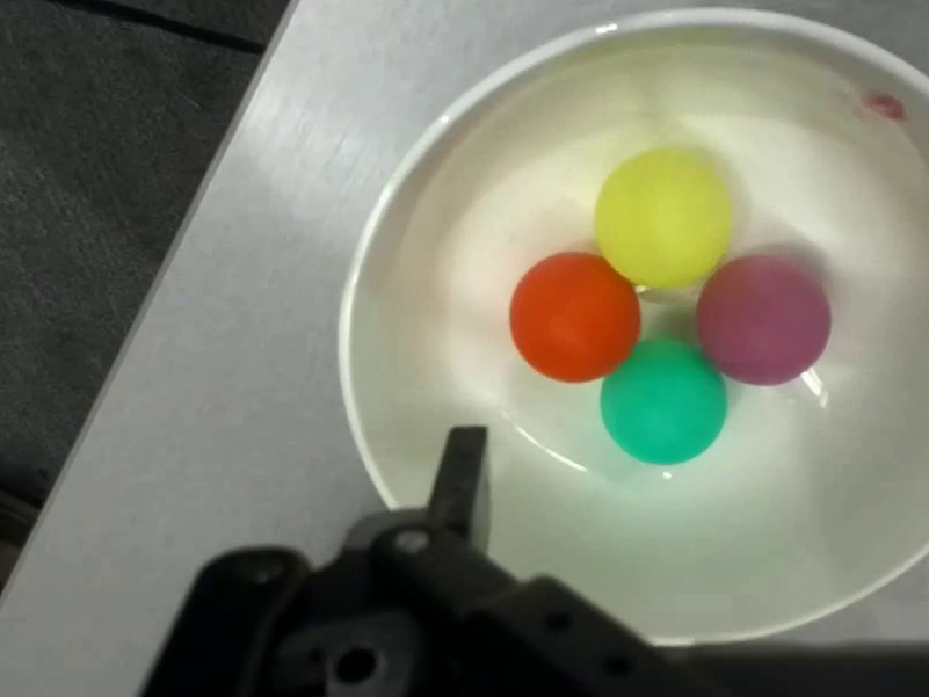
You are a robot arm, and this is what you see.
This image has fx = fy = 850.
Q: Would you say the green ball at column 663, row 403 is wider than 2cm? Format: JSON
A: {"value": true}
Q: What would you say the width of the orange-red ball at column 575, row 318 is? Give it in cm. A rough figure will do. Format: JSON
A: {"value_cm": 4}
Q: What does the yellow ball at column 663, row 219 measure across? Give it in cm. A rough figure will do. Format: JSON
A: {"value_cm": 4}
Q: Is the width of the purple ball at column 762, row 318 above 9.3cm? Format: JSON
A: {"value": false}
